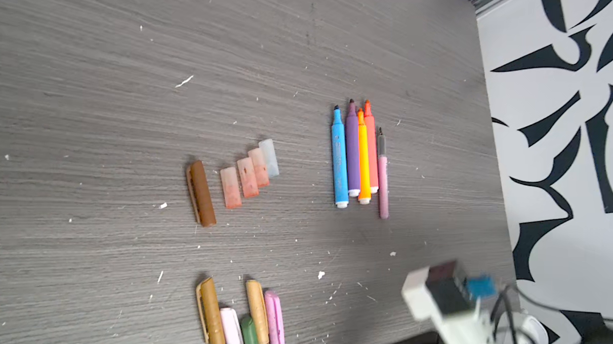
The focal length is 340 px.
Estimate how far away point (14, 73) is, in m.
0.253
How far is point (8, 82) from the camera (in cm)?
25.0
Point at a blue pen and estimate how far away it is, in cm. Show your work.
Position in the image: (340, 179)
Opposite edges: (336, 106), (342, 207)
Apparent span = √((342 − 336)² + (207 − 106)²) = 101 px
Real span ≈ 12.3 cm
Distance from the camera = focal length × real span ÷ apparent span = 340 × 12.3 ÷ 101 = 41.4 cm
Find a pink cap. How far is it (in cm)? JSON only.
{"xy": [273, 303], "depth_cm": 33.3}
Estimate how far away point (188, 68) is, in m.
0.333
